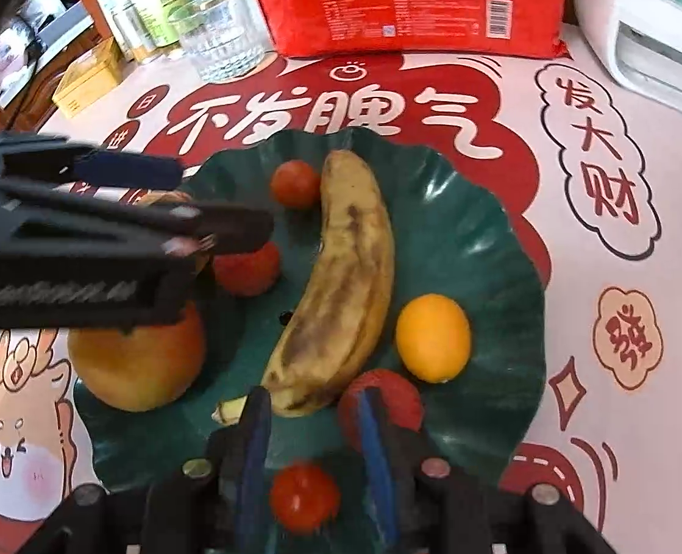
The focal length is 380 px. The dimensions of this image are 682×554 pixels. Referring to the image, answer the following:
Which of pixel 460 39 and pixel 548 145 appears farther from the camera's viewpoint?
pixel 460 39

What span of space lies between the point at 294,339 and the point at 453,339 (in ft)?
0.203

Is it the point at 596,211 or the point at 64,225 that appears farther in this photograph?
the point at 596,211

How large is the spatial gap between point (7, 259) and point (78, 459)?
0.622ft

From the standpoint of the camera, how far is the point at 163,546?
0.048m

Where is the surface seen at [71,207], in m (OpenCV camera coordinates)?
(-0.069, -0.019, 0.077)

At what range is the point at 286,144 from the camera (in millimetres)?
219

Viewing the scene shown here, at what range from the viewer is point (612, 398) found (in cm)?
13.8

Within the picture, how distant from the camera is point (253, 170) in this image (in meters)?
0.218

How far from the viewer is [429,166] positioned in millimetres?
189

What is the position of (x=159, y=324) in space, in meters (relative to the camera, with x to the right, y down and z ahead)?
(-0.042, 0.011, 0.080)

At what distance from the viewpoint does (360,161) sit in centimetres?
19.0

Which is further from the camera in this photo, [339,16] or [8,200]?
[339,16]

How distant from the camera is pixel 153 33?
375 millimetres

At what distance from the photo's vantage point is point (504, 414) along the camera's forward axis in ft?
0.417

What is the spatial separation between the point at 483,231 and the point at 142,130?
336 millimetres

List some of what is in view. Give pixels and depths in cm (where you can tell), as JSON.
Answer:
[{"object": "small red tomato", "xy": [304, 497], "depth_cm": 11.2}, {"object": "banana", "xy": [344, 282], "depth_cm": 14.7}, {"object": "green plate", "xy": [490, 245], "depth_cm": 16.3}, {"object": "tabletop", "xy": [679, 270]}]

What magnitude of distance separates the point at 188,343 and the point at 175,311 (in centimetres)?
7.9
